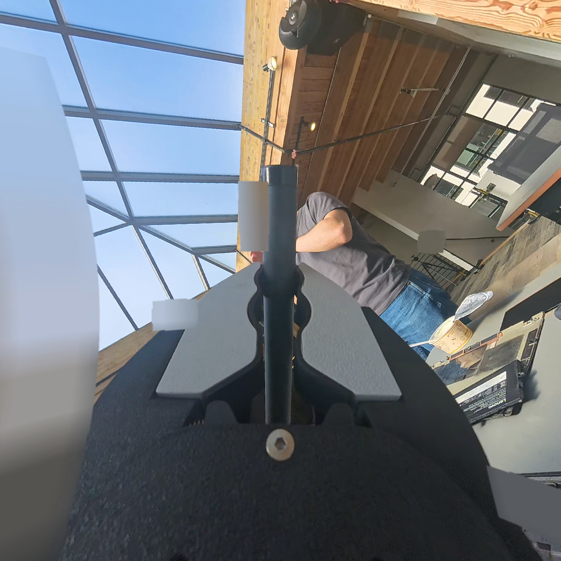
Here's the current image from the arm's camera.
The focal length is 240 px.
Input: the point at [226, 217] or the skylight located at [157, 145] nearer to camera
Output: That would be the skylight located at [157, 145].
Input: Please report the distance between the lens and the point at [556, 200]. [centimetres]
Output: Roughly 118.4 cm from the viewpoint.
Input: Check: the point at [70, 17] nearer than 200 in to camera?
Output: Yes.
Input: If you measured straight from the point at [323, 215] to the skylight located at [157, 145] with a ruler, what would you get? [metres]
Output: Straight line: 3.771 m.
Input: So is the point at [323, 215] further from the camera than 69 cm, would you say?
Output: Yes.
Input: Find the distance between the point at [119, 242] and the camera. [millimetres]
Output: The camera is 4168 mm from the point at [119, 242].
